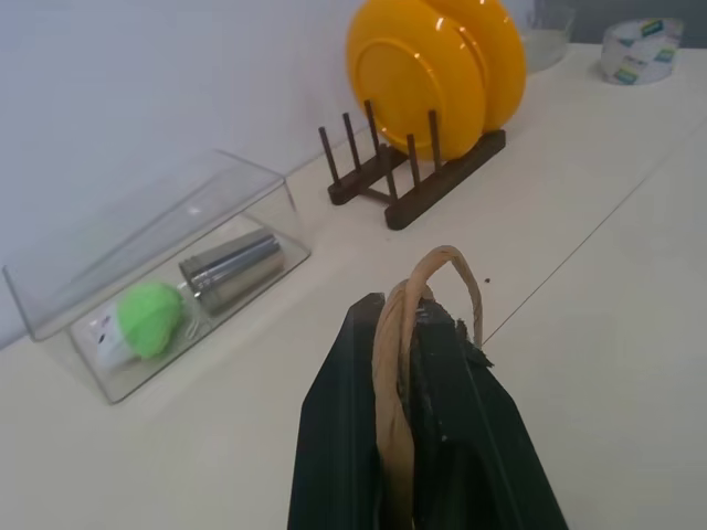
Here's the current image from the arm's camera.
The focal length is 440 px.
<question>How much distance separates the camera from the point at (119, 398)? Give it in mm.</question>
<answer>384 mm from the camera.</answer>
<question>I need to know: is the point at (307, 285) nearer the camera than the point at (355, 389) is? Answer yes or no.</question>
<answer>No.</answer>
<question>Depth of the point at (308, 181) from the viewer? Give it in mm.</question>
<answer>599 mm or so.</answer>
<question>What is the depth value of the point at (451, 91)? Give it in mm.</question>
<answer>I'd estimate 423 mm.</answer>
